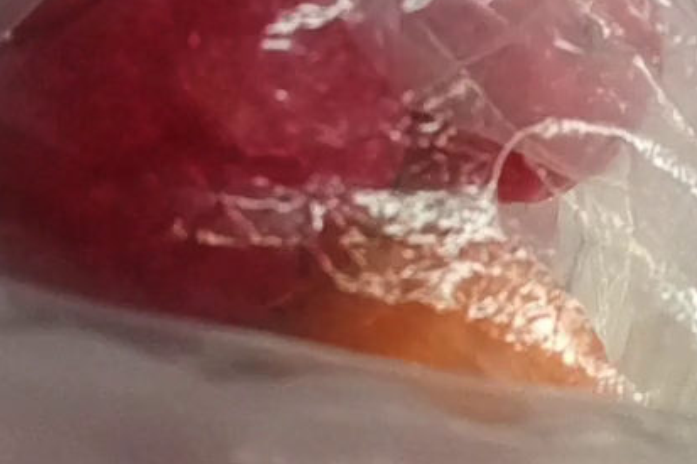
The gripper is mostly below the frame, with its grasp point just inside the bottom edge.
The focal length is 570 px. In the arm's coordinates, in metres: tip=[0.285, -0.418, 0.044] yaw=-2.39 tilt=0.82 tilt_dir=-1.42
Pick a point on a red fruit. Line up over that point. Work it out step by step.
Red fruit: pixel (145, 152)
Going straight down, the gripper lands at: (312, 412)
Offset right in the picture ≈ -0.042 m
Offset up in the picture ≈ 0.053 m
Picture right, in the arm's axes = (cos(yaw), sin(yaw)) = (cos(-2.39), sin(-2.39)) = (-0.731, -0.683)
Picture up, in the arm's axes = (-sin(yaw), cos(yaw)) = (0.683, -0.731)
Move = offset right × picture right + offset up × picture up = -0.042 × (-0.731, -0.683) + 0.053 × (0.683, -0.731) = (0.067, -0.010) m
Goal = tip + move = (0.285, -0.418) + (0.067, -0.010) = (0.352, -0.428) m
Length of the move = √(0.067² + (-0.010)²) = 0.068 m
Already lined up (within 0.02 m)? 0.068 ≥ 0.02, so no
